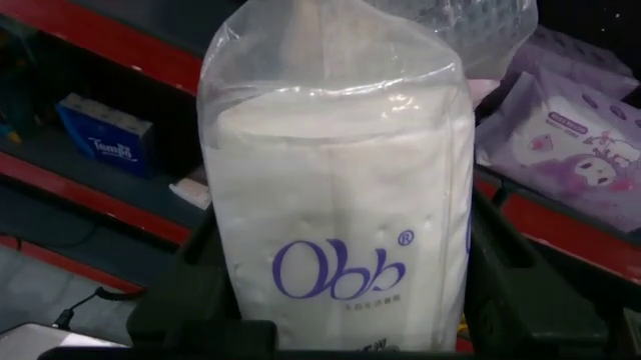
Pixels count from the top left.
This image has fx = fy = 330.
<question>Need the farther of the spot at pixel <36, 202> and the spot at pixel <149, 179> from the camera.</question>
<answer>the spot at pixel <36, 202></answer>
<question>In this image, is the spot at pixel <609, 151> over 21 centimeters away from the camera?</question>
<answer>yes</answer>
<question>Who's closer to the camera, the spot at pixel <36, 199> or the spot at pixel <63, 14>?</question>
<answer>the spot at pixel <63, 14></answer>
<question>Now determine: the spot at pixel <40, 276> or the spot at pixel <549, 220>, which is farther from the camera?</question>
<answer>the spot at pixel <40, 276></answer>
